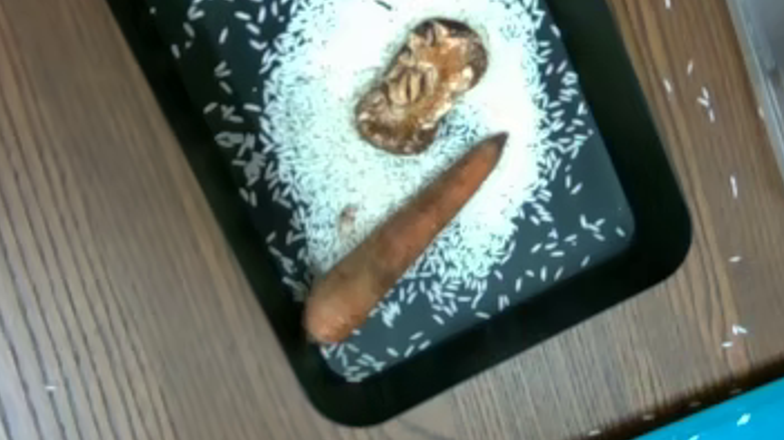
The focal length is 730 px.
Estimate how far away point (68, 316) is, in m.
0.317
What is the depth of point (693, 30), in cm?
36.4
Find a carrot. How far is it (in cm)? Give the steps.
Position in the image: (362, 278)
Opposite edges: (308, 335), (505, 137)
Apparent size = sqrt((505 - 308)**2 + (335 - 137)**2) = 279 px
True size ~ 12.5 cm
Distance from the camera = focal length * true size / apparent size = 730 * 12.5 / 279 = 32.7 cm
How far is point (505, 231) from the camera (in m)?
0.350
